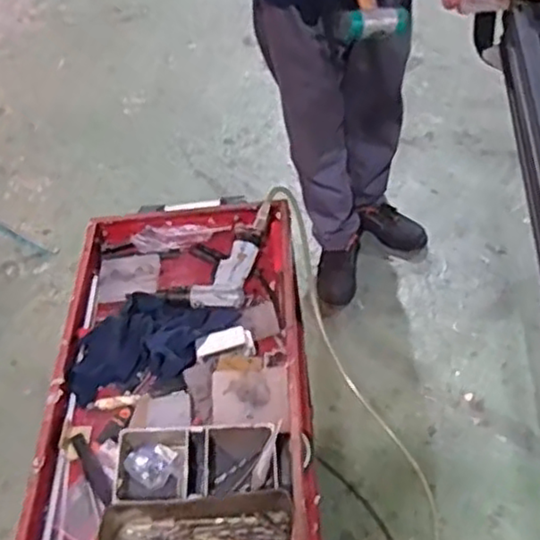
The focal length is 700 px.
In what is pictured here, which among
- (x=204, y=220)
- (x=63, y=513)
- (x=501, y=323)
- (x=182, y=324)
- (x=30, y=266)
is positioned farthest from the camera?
(x=30, y=266)

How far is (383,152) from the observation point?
1.87m

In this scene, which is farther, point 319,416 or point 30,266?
point 30,266

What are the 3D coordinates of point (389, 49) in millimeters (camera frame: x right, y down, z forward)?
(260, -481, 1547)

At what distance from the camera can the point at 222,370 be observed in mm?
972

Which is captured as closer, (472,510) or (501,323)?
(472,510)

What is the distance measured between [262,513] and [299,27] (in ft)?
3.35

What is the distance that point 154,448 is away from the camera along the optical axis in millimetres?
904

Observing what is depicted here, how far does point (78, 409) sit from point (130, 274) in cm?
26.6

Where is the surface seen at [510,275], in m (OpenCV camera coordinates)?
(0.669, 0.017, 1.958)

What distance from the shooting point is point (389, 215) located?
2034mm

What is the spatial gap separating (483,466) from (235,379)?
2.847 ft

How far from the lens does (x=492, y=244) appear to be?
6.697 feet

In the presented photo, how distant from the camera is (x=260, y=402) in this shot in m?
0.94

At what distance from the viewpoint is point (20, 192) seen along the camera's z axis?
2466mm

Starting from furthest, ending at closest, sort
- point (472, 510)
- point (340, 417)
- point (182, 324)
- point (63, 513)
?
point (340, 417), point (472, 510), point (182, 324), point (63, 513)

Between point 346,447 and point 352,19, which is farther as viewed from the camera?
point 346,447

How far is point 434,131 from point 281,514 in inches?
69.29

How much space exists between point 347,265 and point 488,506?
749mm

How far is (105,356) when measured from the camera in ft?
3.41

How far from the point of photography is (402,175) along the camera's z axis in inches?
93.66

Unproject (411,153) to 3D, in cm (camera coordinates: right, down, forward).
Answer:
(47.9, -39.4, 238.6)

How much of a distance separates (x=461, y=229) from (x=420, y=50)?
97.0cm
